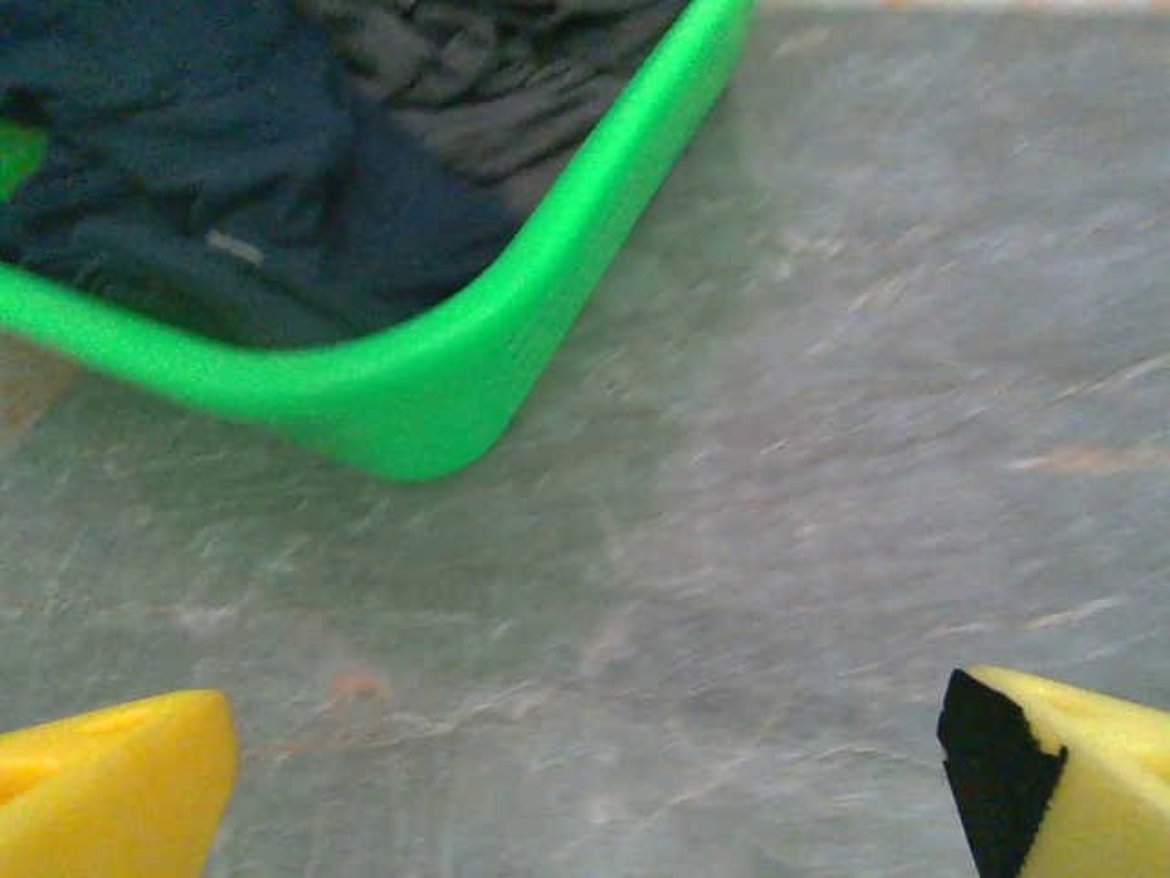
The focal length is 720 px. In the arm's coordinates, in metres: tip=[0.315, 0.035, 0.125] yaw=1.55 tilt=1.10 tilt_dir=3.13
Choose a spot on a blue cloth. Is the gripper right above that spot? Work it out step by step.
Blue cloth: pixel (216, 187)
Where the gripper would land: (608, 839)
Error right in the picture: about -0.123 m
Error up in the picture: about 0.181 m
Picture right, in the arm's axes = (cos(yaw), sin(yaw)) = (cos(1.55), sin(1.55)) = (0.021, 1.000)
Picture up, in the arm's axes = (-sin(yaw), cos(yaw)) = (-1.000, 0.021)
Move = error right * picture right + error up * picture up = -0.123 * (0.021, 1.000) + 0.181 * (-1.000, 0.021) = (-0.184, -0.119) m
Goal = tip + move = (0.315, 0.035) + (-0.184, -0.119) = (0.131, -0.084) m
Distance to move = sqrt((-0.184)^2 + (-0.119)^2) = 0.219 m
Lined up (within 0.02 m)? 0.219 >= 0.02, so no
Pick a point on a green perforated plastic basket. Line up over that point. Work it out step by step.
Green perforated plastic basket: pixel (395, 385)
Where the gripper would land: (608, 839)
Error right in the picture: about -0.041 m
Error up in the picture: about 0.073 m
Picture right, in the arm's axes = (cos(yaw), sin(yaw)) = (cos(1.55), sin(1.55)) = (0.021, 1.000)
Picture up, in the arm's axes = (-sin(yaw), cos(yaw)) = (-1.000, 0.021)
Move = error right * picture right + error up * picture up = -0.041 * (0.021, 1.000) + 0.073 * (-1.000, 0.021) = (-0.074, -0.039) m
Goal = tip + move = (0.315, 0.035) + (-0.074, -0.039) = (0.241, -0.004) m
Distance to move = sqrt((-0.074)^2 + (-0.039)^2) = 0.084 m
Lined up to begin with (within 0.02 m)? 0.084 >= 0.02, so no
